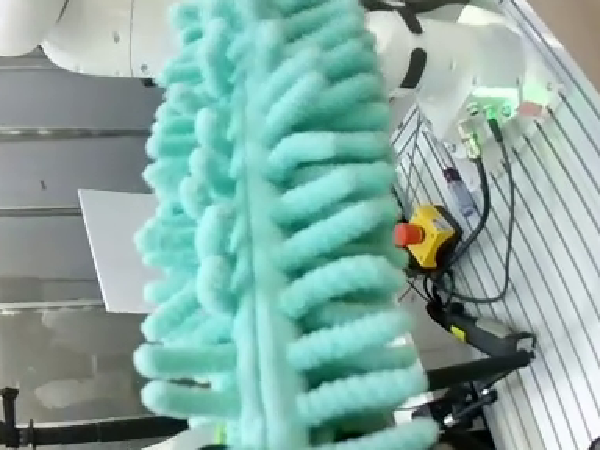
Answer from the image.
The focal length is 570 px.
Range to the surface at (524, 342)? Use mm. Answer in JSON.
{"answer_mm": 764}

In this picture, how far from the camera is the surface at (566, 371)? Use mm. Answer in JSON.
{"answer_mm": 703}

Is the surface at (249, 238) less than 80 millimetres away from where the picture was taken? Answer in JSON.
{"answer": false}

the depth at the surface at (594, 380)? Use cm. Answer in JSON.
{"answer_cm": 65.7}

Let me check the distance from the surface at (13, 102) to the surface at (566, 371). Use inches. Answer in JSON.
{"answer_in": 143.4}

